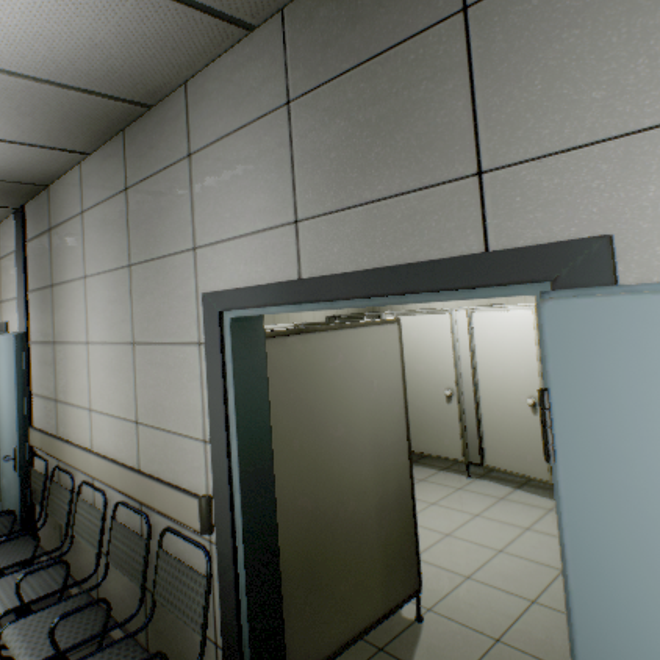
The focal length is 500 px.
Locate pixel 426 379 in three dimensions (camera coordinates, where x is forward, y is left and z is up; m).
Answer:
(6.26, -1.20, -0.58)

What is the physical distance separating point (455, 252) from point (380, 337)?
72.0 inches

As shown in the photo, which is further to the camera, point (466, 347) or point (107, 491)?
point (466, 347)

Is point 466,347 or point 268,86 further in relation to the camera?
point 466,347

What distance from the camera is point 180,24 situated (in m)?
1.96

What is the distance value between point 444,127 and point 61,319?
12.4 ft

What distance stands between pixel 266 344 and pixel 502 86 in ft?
5.66

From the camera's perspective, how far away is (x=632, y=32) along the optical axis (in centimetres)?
107

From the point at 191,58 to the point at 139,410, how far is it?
6.70ft

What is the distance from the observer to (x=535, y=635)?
3237mm

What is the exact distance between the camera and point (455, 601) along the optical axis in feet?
12.0

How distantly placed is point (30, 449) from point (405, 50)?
4503 millimetres

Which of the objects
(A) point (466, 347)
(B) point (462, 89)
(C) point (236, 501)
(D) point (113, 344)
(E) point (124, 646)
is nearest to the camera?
(B) point (462, 89)

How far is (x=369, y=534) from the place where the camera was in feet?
10.4

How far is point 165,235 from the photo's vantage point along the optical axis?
2.78m

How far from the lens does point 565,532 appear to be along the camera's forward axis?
122cm

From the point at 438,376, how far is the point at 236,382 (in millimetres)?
4135

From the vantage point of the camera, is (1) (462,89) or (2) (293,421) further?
(2) (293,421)

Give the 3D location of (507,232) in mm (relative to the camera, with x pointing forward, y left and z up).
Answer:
(1340, -488, 273)

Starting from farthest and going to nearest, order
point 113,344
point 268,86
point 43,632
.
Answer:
point 113,344 > point 43,632 > point 268,86

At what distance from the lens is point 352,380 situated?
3.08 meters

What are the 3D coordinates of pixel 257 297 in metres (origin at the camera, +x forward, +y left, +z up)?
(2.16, 0.31, 0.15)

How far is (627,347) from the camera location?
41.7 inches
